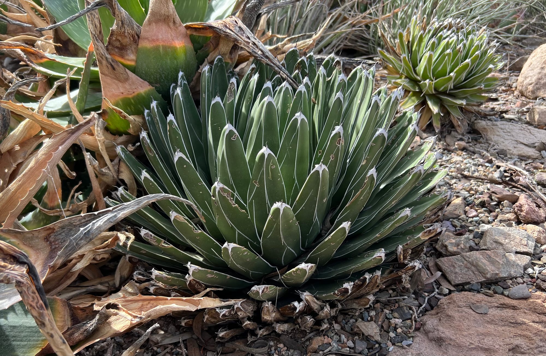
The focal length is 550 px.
<question>In this image, is the curled dry leaf at 240,39 narrower than 30 mm? (yes/no)</question>
<answer>no</answer>
<question>What's the actual width across the thick green succulent leaf at 188,127? In millimetres, please. Just the number.</question>
<answer>47</answer>
<question>what depth is the rosette of agave leaves at 282,181 at
In millimetres, please. Just the number.</question>
<answer>662</answer>
<question>What's the minimum gripper opening that fits around the dark green pointed leaf at 294,156? In millimetres, please. Just the number.</question>
<answer>37</answer>
